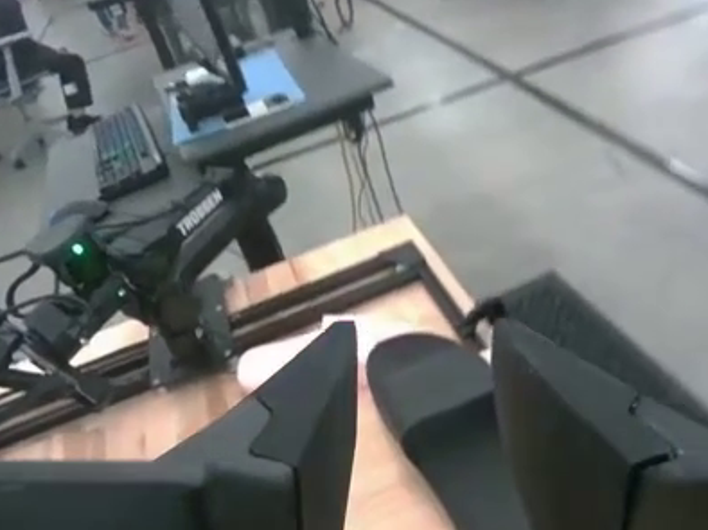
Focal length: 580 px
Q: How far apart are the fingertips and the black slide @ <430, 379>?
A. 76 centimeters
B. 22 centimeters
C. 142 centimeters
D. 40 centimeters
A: D
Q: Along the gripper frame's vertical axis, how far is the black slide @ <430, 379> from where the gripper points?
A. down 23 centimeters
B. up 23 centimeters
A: A
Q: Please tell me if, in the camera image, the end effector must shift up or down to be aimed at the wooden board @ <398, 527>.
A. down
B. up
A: A
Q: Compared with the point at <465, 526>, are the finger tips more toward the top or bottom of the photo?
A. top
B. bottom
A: A
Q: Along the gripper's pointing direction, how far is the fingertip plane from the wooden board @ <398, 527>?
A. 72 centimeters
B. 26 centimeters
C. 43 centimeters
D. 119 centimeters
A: B
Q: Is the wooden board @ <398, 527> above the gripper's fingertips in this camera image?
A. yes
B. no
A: B
